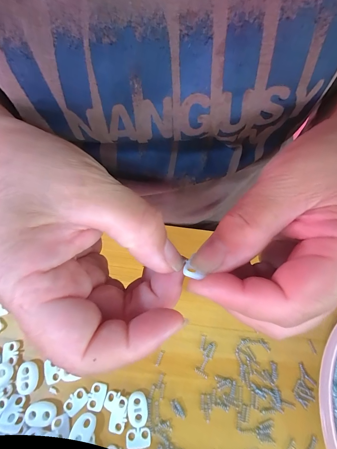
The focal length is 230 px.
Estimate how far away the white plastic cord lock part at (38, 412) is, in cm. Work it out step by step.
Edge pixels: (24, 414), (56, 414)
Real size ≈ 2.4 cm
Size in pixels = 56 - 24 = 32 px
Depth = focal length * real size / size in pixels = 230 * 2.4 / 32 = 17.2 cm
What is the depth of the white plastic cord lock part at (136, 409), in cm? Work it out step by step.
Edge pixels: (137, 391), (137, 428)
Real size ≈ 2.9 cm
Size in pixels = 428 - 391 = 37 px
Depth = focal length * real size / size in pixels = 230 * 2.9 / 37 = 18.0 cm
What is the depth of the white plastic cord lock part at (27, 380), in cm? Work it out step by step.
Edge pixels: (30, 361), (23, 395)
Real size ≈ 2.8 cm
Size in pixels = sqrt((30 - 23)^2 + (395 - 361)^2) = 35 px
Depth = focal length * real size / size in pixels = 230 * 2.8 / 35 = 18.4 cm
